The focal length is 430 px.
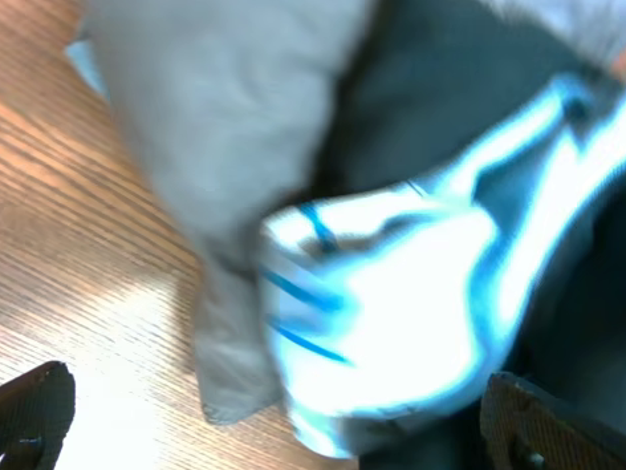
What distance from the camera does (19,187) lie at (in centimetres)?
23.0

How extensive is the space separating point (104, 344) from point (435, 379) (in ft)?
0.635

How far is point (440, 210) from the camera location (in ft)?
0.564

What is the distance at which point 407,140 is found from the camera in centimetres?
16.7

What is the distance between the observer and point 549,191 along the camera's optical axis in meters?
0.181

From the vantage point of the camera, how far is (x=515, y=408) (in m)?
0.086

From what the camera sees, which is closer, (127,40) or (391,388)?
(127,40)

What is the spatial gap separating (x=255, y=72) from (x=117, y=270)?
16.0 cm

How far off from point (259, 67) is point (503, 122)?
97 mm

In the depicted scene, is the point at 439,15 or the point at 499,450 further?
the point at 439,15

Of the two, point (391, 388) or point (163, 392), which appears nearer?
point (391, 388)

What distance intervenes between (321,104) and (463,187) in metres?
0.065

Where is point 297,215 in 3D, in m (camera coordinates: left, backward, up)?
(0.006, -0.165, 0.007)

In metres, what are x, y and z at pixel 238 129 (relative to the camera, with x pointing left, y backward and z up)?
(0.028, -0.159, 0.039)

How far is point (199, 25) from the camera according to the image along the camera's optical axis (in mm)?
149

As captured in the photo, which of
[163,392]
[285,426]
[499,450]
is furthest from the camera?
[285,426]

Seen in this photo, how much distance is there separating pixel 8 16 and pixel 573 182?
0.953 ft

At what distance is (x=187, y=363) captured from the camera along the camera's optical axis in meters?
0.276

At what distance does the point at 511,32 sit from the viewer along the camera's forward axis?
0.563ft

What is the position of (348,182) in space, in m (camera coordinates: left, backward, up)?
(-0.013, -0.170, 0.020)

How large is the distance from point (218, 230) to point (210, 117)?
0.043 m

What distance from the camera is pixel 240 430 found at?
0.295 meters

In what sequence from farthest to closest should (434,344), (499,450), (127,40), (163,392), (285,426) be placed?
(285,426), (163,392), (434,344), (127,40), (499,450)
